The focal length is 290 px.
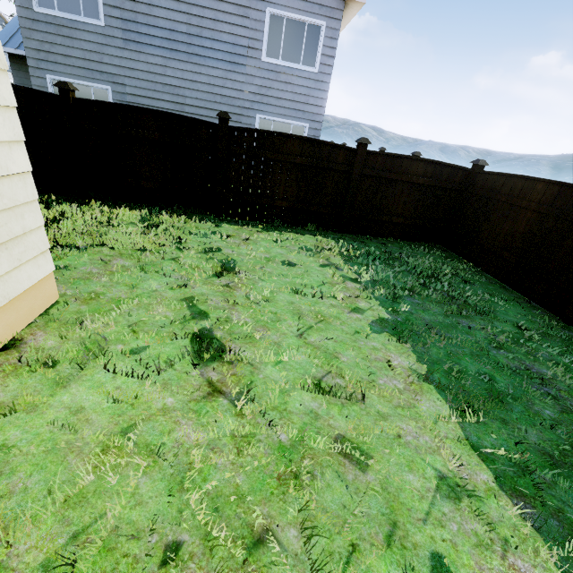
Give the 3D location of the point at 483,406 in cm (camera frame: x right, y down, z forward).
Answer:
(192, 116, 278)

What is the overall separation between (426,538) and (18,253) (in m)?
3.80

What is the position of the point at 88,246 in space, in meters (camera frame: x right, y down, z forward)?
(-3.00, -0.60, 4.33)

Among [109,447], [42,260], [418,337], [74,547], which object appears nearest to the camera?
[74,547]

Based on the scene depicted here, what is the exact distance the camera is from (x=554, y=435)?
2.60m

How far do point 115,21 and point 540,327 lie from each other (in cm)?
1384

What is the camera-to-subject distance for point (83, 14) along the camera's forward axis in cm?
898

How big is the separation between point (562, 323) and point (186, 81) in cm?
1234

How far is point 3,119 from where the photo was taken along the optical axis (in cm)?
228

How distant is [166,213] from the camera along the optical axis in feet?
21.8

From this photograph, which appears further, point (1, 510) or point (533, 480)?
point (533, 480)

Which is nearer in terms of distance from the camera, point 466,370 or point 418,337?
point 466,370

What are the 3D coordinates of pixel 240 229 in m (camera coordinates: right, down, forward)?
(-1.04, -1.28, 6.46)

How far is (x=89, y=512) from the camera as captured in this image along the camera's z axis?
154 centimetres

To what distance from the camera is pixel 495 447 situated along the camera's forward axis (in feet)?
7.84

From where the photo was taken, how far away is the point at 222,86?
10.1m

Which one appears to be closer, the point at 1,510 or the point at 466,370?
the point at 1,510

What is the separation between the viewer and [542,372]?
11.3 ft

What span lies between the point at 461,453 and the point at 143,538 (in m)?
2.29

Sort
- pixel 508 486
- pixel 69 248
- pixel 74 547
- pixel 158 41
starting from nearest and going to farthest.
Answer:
1. pixel 74 547
2. pixel 508 486
3. pixel 69 248
4. pixel 158 41

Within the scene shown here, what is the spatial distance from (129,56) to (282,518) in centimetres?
1301

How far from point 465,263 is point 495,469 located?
5.74 metres

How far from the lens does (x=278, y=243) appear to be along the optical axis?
6004 mm
